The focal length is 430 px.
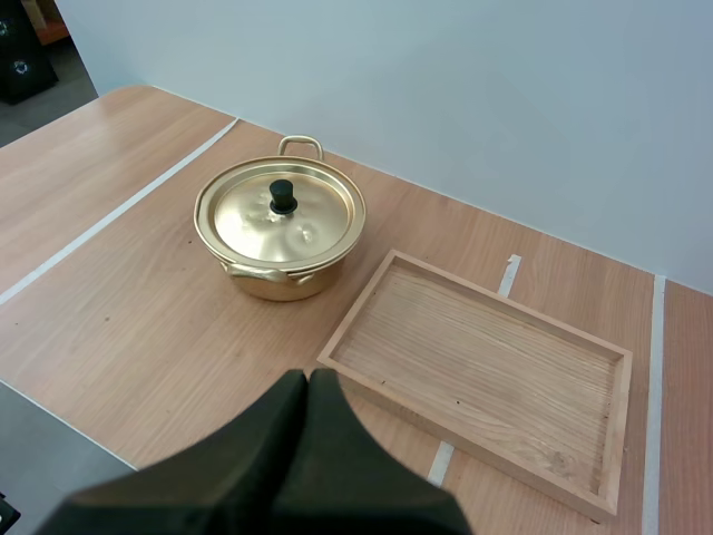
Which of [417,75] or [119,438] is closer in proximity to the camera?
[119,438]

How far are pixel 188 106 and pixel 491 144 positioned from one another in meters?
0.467

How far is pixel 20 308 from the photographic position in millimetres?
422

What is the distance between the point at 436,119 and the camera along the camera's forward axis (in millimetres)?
513

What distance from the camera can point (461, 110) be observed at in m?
0.490

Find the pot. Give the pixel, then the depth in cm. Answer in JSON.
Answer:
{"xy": [279, 223], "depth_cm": 41.8}

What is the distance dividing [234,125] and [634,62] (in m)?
0.510

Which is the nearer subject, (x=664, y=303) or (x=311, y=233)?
(x=311, y=233)

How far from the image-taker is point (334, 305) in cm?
45.2

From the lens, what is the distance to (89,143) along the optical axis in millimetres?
594

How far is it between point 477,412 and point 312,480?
1.151 ft

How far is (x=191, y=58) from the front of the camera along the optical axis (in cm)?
62.2

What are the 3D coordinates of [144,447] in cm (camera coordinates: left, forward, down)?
(17.5, 34.8, 14.3)

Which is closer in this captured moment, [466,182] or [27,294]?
[27,294]

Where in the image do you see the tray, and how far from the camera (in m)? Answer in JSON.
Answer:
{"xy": [480, 368], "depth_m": 0.408}

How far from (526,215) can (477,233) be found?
6.9cm

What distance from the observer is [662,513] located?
34.5 cm

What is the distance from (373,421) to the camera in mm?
375

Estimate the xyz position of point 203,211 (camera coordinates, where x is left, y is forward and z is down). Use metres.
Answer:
(0.154, 0.424, -0.060)
